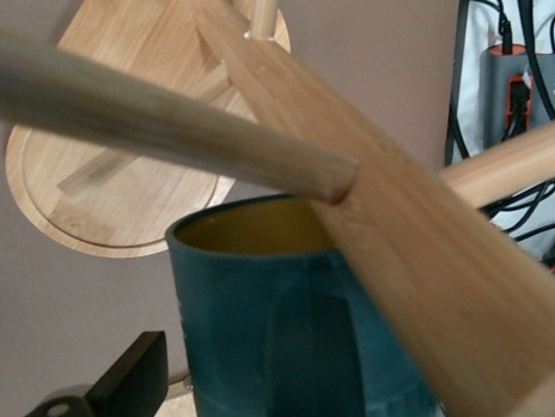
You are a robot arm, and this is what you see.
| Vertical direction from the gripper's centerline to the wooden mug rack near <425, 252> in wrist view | up |
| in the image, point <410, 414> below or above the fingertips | below |
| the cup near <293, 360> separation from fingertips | 2.8 inches |
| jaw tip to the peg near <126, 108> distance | 5.1 inches |
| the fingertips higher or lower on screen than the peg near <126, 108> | lower |
